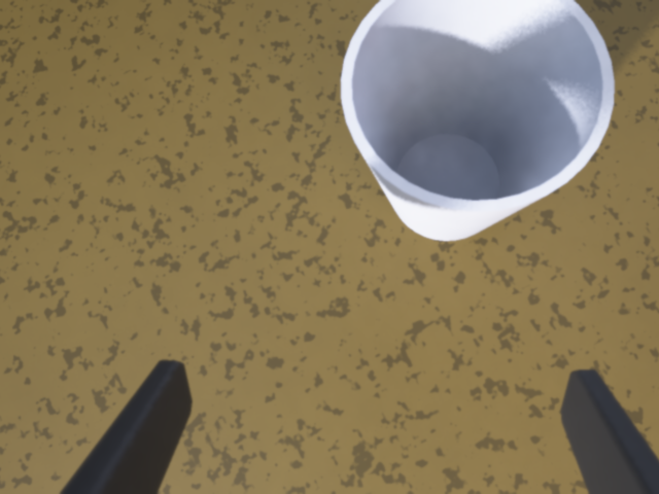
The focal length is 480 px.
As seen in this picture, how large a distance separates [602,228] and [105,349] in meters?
0.23

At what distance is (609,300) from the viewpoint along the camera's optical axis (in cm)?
19.8

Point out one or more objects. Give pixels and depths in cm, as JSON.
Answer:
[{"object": "cup", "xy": [475, 105], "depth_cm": 19.4}]

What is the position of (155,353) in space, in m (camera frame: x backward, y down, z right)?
(-0.223, 0.047, -0.076)

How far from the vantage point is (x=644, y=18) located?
0.721 feet

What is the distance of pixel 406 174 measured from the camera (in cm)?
21.8

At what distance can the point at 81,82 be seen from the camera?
25.6 cm

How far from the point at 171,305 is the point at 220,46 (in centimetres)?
13.0

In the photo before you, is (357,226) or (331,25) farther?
(331,25)

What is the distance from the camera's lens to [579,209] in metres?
0.21

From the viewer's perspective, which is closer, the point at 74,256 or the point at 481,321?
the point at 481,321

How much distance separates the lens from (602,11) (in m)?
0.22

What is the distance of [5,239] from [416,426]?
0.21m

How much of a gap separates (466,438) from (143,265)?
0.16 m

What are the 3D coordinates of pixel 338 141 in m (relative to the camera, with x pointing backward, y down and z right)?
(-0.230, -0.050, 0.005)

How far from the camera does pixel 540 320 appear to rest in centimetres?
20.0

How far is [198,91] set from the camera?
0.25m
